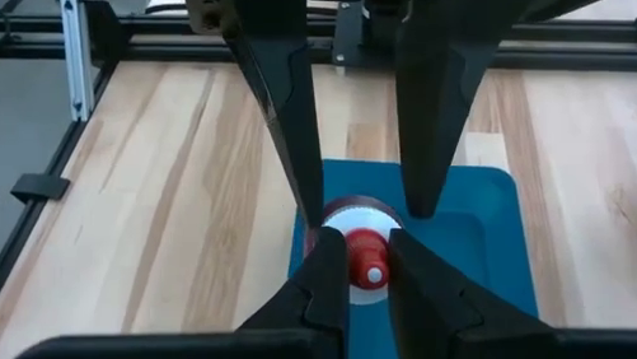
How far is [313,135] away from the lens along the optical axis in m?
0.115

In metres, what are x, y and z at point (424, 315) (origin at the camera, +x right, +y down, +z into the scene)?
(0.018, 0.023, 0.069)

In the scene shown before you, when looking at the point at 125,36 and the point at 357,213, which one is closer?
the point at 357,213

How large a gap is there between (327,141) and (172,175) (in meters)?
0.177

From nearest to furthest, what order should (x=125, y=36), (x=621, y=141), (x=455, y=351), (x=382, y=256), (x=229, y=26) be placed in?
(x=455, y=351)
(x=382, y=256)
(x=229, y=26)
(x=621, y=141)
(x=125, y=36)

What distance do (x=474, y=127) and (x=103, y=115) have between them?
451 millimetres

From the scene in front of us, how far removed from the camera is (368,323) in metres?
0.358

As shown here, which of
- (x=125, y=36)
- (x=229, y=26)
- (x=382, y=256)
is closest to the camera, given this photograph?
(x=382, y=256)

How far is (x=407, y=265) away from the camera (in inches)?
3.20

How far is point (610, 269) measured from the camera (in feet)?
1.209

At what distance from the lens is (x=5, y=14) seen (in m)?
0.601

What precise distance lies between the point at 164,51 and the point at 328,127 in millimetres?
259

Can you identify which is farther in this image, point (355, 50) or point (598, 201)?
point (355, 50)

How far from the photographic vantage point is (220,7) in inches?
4.47

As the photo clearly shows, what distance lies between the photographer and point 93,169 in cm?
47.0

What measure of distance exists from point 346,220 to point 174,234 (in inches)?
13.52

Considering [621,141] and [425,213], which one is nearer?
[425,213]

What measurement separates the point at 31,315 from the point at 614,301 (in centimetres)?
52.7

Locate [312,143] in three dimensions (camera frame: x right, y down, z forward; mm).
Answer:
(-2, -10, 116)

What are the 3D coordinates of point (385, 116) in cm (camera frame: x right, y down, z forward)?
(8.0, -7.4, 48.3)

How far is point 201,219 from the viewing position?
426 millimetres

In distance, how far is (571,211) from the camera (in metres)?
0.402

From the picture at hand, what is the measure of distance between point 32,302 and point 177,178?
17.6 cm
